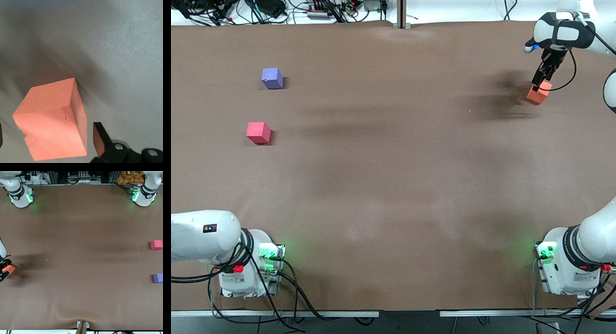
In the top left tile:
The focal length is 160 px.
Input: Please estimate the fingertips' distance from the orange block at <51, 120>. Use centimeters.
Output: 2.7 cm
